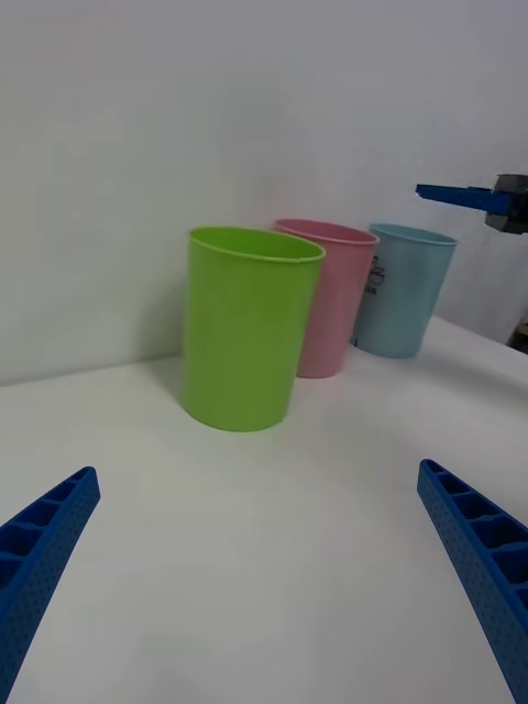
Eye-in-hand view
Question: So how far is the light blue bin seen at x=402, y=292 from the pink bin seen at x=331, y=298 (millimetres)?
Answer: Roughly 174 millimetres.

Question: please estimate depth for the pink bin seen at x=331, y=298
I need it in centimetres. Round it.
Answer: Roughly 58 centimetres.

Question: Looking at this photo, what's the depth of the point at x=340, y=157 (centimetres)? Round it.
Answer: Roughly 69 centimetres.

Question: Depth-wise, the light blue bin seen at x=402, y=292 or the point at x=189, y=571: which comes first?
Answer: The point at x=189, y=571.

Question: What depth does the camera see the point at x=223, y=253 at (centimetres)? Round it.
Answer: Roughly 42 centimetres.

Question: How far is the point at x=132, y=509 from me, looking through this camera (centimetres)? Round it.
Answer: Roughly 38 centimetres.

